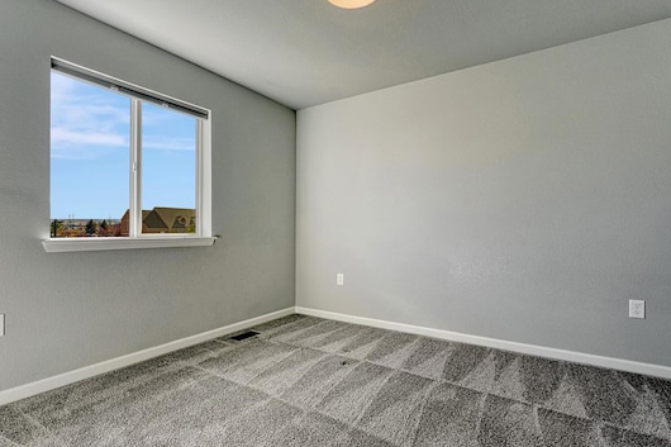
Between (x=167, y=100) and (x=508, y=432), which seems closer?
(x=508, y=432)

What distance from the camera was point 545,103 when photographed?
2.65m

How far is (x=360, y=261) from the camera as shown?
3.55 m

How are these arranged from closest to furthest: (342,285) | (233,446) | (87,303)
1. (233,446)
2. (87,303)
3. (342,285)

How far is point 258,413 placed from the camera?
5.94 feet

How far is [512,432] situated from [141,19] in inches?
127

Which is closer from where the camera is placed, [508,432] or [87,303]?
[508,432]

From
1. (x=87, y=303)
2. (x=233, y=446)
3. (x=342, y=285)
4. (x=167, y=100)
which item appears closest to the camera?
(x=233, y=446)

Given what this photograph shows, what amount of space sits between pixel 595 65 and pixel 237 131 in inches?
115

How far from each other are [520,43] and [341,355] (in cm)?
271

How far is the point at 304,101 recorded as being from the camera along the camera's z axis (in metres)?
3.74

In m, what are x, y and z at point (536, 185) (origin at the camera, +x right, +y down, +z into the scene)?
(1.56, -0.30, 2.69)

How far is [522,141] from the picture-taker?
8.98 feet

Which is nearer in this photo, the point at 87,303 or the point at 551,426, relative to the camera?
the point at 551,426

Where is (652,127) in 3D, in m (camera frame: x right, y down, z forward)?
(2.12, -0.64, 2.32)

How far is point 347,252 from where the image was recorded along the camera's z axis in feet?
11.9

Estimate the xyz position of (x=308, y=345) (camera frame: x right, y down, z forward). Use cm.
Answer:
(-23, 102, 286)

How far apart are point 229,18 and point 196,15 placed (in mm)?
207

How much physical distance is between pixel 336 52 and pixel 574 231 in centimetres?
224

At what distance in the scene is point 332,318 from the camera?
369 cm

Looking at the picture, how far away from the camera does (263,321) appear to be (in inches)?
139

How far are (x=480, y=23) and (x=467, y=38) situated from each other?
7.3 inches

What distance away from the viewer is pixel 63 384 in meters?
2.08
